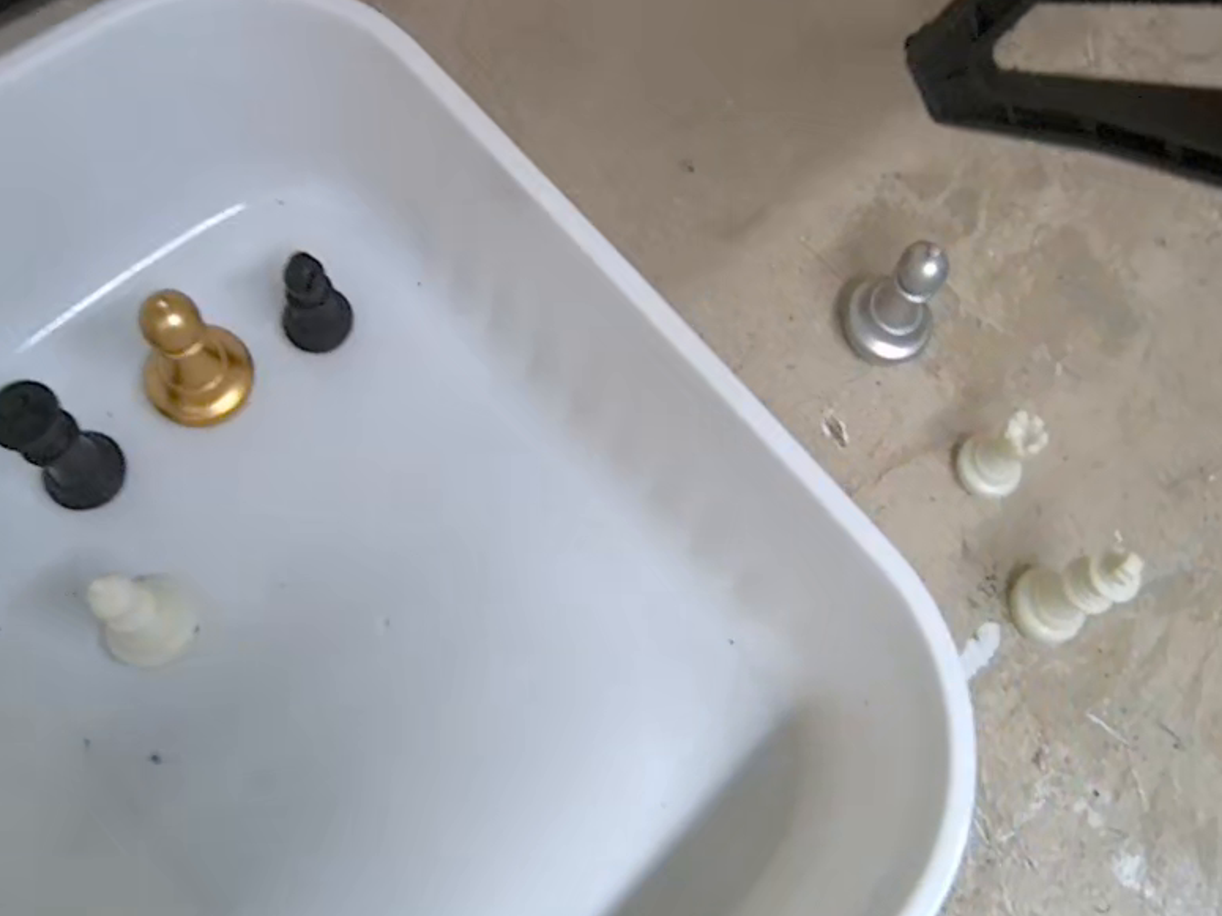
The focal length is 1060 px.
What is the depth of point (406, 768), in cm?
24.8
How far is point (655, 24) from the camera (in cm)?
33.2
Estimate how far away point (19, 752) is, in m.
0.23
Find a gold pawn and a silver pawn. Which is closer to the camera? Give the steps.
Gold pawn: pixel (204, 361), depth ≈ 25.6 cm
Silver pawn: pixel (886, 309), depth ≈ 29.6 cm
Depths: 25.6 < 29.6
Closer: gold pawn
